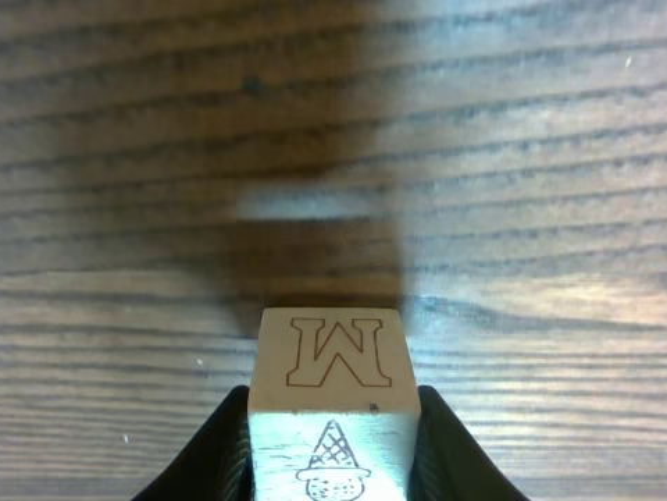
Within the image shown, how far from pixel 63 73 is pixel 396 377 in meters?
0.08

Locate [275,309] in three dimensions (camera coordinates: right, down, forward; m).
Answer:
(-0.013, 0.013, 0.100)

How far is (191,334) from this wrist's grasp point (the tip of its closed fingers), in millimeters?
36

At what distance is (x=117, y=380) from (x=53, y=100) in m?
0.07

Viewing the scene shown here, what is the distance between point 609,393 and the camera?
119mm

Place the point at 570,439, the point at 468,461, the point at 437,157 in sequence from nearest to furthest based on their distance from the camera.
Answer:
the point at 468,461
the point at 437,157
the point at 570,439

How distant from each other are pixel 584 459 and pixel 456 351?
0.06 m

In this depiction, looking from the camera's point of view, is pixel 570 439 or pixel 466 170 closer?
pixel 466 170

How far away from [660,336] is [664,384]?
18 millimetres

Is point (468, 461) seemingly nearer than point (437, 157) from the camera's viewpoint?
Yes

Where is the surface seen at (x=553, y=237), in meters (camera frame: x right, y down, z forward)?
(0.046, -0.003, 0.095)

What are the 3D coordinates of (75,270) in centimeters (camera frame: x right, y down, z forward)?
(-5.6, 0.4, 9.6)

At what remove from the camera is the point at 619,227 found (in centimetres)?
9.4

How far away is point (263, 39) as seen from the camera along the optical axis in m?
0.07

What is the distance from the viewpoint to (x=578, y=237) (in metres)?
0.10

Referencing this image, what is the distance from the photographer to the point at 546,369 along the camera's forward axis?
4.50 inches

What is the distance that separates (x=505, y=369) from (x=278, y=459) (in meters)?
0.06

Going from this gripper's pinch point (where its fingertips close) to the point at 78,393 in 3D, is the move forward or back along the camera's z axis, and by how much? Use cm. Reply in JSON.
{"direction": "forward", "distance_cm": 2.0}

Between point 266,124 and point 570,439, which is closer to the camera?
point 266,124

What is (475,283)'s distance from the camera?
100mm

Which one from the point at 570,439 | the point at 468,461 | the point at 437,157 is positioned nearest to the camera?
the point at 468,461

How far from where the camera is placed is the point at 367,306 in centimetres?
10.3

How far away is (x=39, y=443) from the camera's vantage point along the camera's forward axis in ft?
0.41

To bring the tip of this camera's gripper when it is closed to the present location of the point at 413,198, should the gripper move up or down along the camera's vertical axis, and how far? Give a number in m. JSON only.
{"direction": "up", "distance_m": 0.044}

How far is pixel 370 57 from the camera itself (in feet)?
0.25

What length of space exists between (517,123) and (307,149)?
0.04m

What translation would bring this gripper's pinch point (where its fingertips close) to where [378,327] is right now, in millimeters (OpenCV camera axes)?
(12, -18, 0)
